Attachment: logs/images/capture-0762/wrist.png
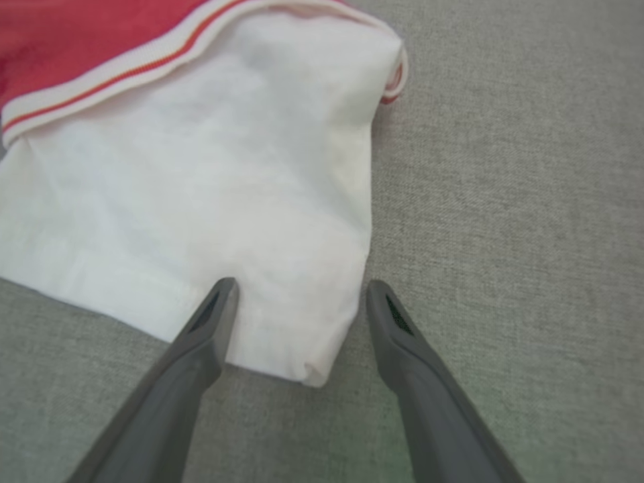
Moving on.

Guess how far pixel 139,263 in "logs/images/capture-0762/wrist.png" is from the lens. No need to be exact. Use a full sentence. The z-distance from the camera to pixel 139,263 in "logs/images/capture-0762/wrist.png" is 97 millimeters.
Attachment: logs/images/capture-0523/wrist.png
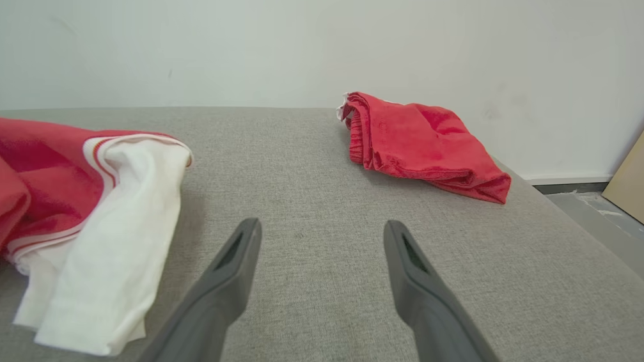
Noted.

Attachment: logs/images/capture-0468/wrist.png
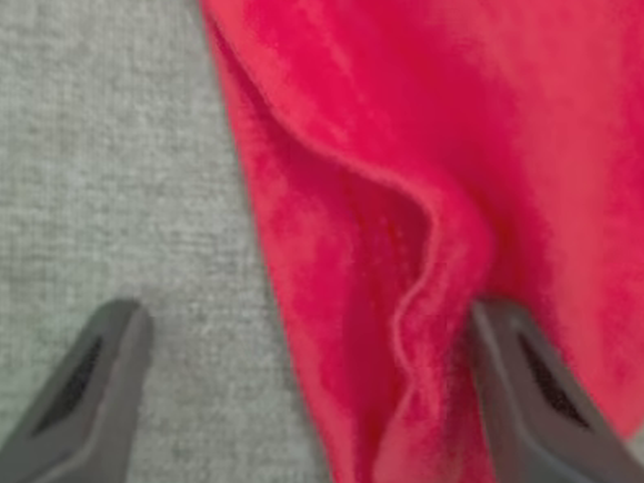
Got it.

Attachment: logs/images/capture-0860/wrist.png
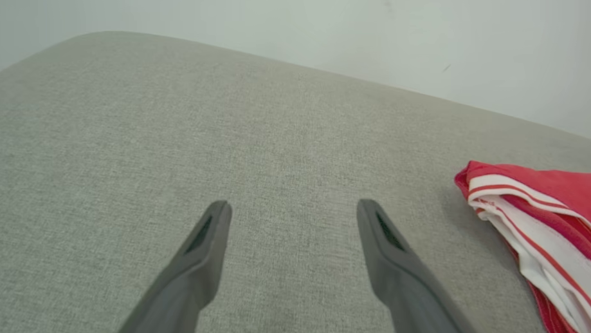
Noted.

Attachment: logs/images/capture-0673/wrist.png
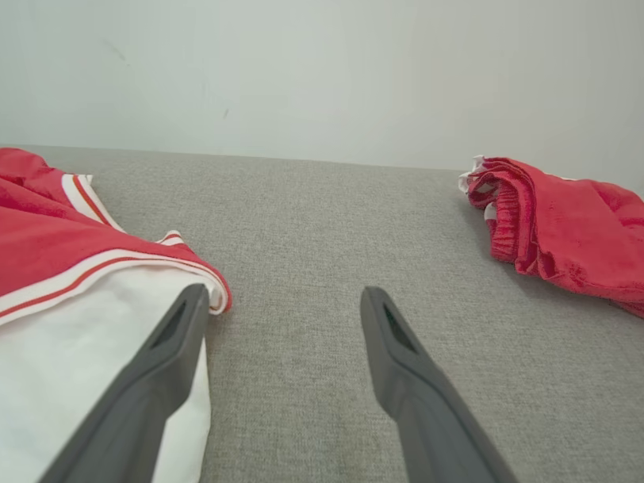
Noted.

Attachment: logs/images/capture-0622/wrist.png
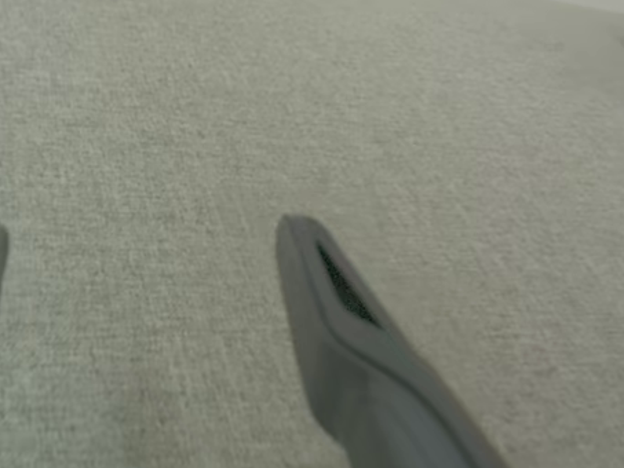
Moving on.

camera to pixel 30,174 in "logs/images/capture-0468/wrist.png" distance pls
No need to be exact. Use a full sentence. By my estimate, pixel 30,174 in "logs/images/capture-0468/wrist.png" is 93 millimeters from the camera.
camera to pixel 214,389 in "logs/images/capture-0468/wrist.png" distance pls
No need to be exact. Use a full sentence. Seen from the camera, pixel 214,389 in "logs/images/capture-0468/wrist.png" lies at a depth of 96 millimeters.
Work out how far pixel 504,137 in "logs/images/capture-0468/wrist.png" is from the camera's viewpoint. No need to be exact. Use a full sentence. In camera coordinates, pixel 504,137 in "logs/images/capture-0468/wrist.png" has a depth of 98 millimeters.
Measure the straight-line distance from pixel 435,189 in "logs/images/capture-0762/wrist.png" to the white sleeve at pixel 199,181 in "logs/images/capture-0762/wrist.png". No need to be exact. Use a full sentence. The 3D distance between pixel 435,189 in "logs/images/capture-0762/wrist.png" and the white sleeve at pixel 199,181 in "logs/images/capture-0762/wrist.png" comes to 82 millimeters.
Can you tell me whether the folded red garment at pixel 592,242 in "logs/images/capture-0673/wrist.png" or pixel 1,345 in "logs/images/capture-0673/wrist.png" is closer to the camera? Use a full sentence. In the comparison between the folded red garment at pixel 592,242 in "logs/images/capture-0673/wrist.png" and pixel 1,345 in "logs/images/capture-0673/wrist.png", the closer to the camera is pixel 1,345 in "logs/images/capture-0673/wrist.png".
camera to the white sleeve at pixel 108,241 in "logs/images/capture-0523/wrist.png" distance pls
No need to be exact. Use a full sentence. The camera sees the white sleeve at pixel 108,241 in "logs/images/capture-0523/wrist.png" at a depth of 143 millimeters.
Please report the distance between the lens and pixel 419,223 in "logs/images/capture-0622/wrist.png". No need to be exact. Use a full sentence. The camera sees pixel 419,223 in "logs/images/capture-0622/wrist.png" at a depth of 215 millimeters.
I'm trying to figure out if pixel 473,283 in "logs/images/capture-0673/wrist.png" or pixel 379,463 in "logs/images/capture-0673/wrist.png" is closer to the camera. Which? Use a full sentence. Comparing pixel 473,283 in "logs/images/capture-0673/wrist.png" and pixel 379,463 in "logs/images/capture-0673/wrist.png", the smaller distance from the camera belongs to pixel 379,463 in "logs/images/capture-0673/wrist.png".
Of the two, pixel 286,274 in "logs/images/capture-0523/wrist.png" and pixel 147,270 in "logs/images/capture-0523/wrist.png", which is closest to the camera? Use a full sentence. For pixel 286,274 in "logs/images/capture-0523/wrist.png" versus pixel 147,270 in "logs/images/capture-0523/wrist.png", closer to the camera is pixel 147,270 in "logs/images/capture-0523/wrist.png".
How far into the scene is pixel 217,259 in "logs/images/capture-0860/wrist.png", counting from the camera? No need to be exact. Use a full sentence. From where the picture was taken, pixel 217,259 in "logs/images/capture-0860/wrist.png" is about 85 millimeters away.
